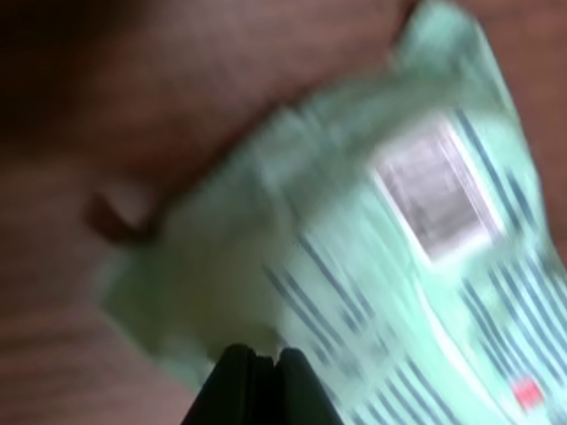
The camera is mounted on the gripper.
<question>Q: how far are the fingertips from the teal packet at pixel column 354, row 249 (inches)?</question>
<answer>1 inch</answer>
